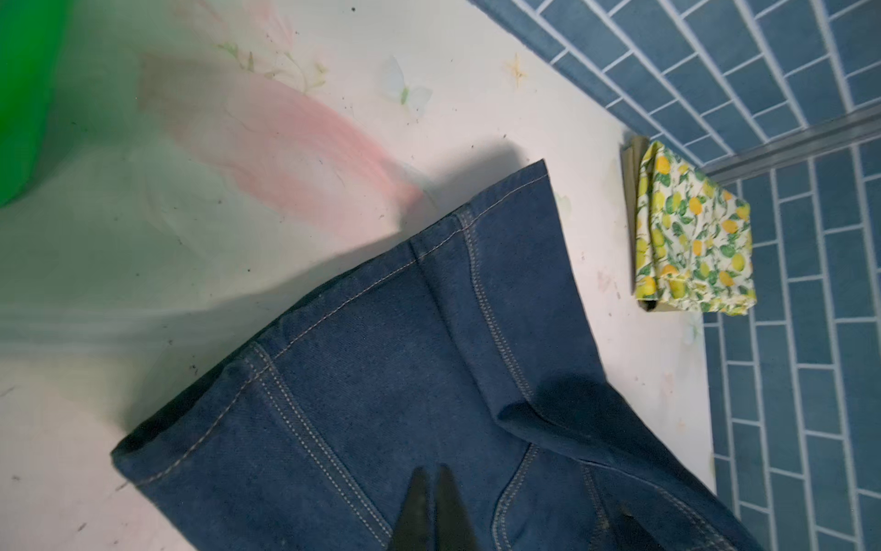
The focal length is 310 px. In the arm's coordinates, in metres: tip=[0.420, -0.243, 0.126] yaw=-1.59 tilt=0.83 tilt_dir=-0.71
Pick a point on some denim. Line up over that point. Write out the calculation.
Denim: pixel (432, 360)
Where the gripper would land: (335, 401)
Offset right in the picture ~ 0.066 m
Offset up in the picture ~ 0.018 m
Picture right, in the arm's axes = (cos(yaw), sin(yaw)) = (cos(-1.59), sin(-1.59)) = (-0.019, -1.000)
Picture up, in the arm's axes = (-sin(yaw), cos(yaw)) = (1.000, -0.019)
Move = offset right * picture right + offset up * picture up = 0.066 * (-0.019, -1.000) + 0.018 * (1.000, -0.019) = (0.017, -0.066) m
Target = tip + move = (0.420, -0.243) + (0.017, -0.066) = (0.437, -0.309) m
Distance to move = sqrt(0.017**2 + (-0.066)**2) = 0.068 m
Lined up before moving (within 0.02 m)? 0.068 >= 0.02, so no
